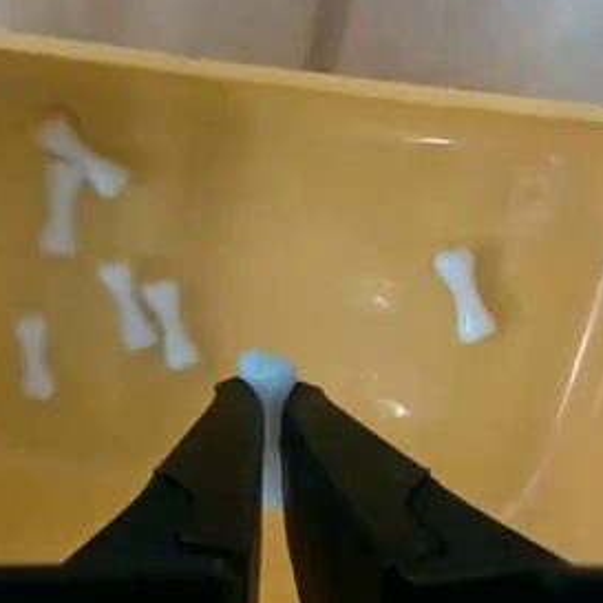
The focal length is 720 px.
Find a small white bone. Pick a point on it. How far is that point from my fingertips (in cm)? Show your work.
Where the fingertips would meet: at (273, 416), depth ≈ 11.0 cm
Small white bone: at (453, 261), depth ≈ 17.5 cm
Forward = object depth - fingertip depth = 17.5 - 11.0 = 6.5 cm
Right of the fingertips ≈ 5.0 cm
Down from the fingertips ≈ -2.6 cm
Distance = √(forward² + right² + down²) = √(6.5² + 5.0² + (-2.6)²) = 8.6 cm
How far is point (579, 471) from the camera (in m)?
0.196
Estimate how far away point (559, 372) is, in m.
0.183
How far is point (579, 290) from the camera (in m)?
0.175
